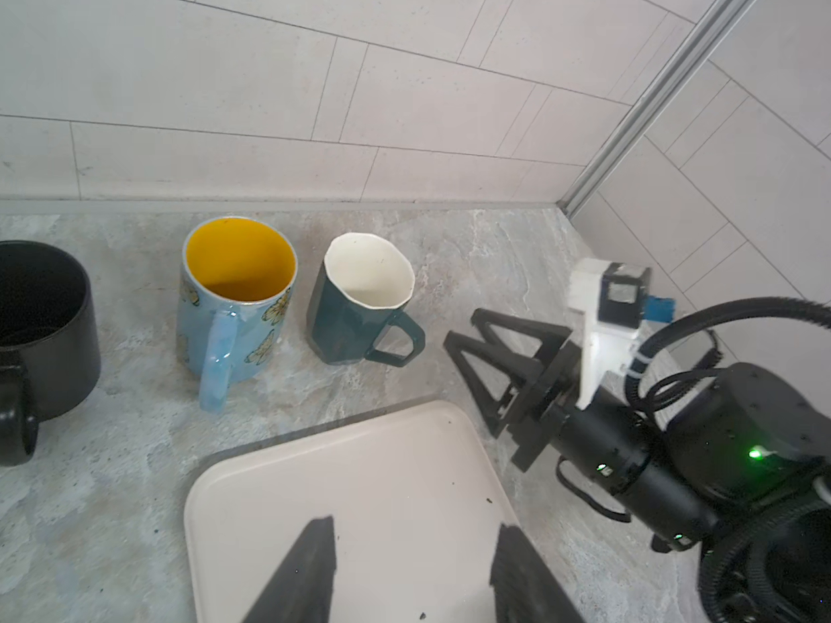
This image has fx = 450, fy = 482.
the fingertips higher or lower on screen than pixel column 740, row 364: lower
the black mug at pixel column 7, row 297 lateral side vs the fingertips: left
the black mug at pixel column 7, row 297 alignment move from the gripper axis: left 28 centimeters, down 6 centimeters
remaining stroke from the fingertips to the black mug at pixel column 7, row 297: 22 centimeters
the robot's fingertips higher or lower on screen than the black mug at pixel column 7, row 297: lower
